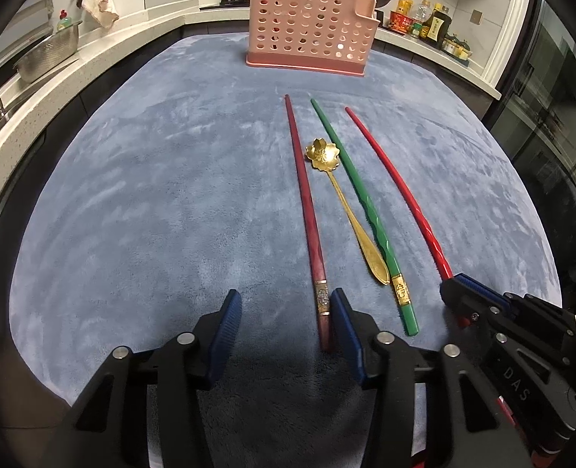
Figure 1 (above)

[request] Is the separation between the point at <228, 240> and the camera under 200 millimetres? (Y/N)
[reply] Y
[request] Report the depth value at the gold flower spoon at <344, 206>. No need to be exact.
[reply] 159 millimetres
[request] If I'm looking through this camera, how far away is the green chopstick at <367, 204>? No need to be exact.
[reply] 159 millimetres
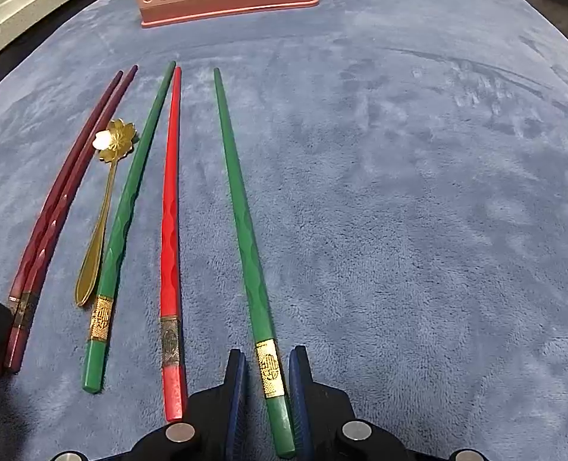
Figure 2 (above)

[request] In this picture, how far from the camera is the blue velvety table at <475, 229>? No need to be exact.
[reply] 147 millimetres
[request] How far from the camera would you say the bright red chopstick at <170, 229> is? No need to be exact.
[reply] 157 millimetres
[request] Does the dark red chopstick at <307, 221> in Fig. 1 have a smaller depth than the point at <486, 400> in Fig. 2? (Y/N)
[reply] N
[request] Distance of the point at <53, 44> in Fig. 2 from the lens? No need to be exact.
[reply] 376 millimetres
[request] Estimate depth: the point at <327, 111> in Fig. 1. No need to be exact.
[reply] 218 millimetres
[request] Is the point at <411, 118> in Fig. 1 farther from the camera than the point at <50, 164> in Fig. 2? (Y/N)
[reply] Y
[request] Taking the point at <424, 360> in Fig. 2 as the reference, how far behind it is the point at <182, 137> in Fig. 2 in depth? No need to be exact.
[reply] 86 millimetres
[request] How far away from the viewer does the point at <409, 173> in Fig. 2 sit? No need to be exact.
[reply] 169 millimetres
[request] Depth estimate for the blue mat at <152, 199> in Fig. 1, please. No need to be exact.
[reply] 145 millimetres
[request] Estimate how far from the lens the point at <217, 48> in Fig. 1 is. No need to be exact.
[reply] 316 millimetres
